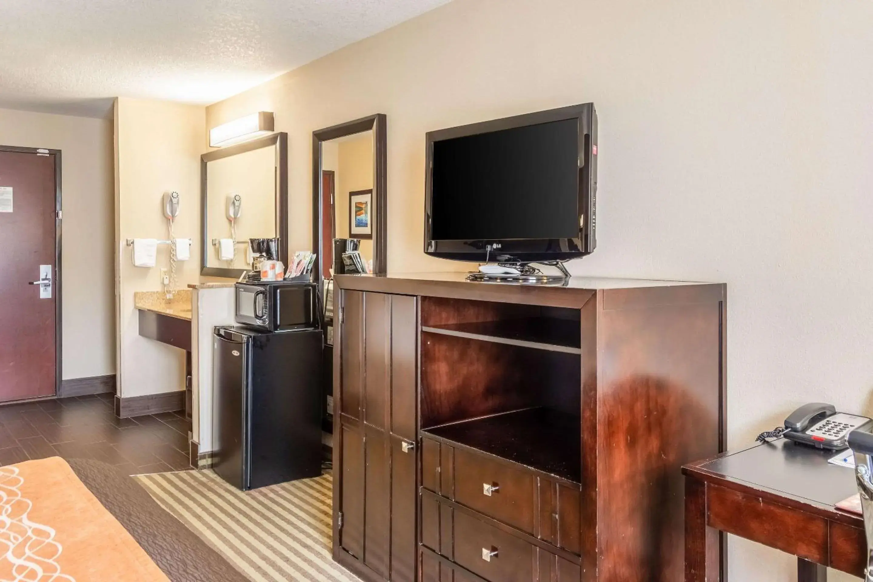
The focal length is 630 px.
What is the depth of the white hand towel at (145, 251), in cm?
486.7
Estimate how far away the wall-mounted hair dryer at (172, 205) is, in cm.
500.0
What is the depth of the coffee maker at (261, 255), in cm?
413.7
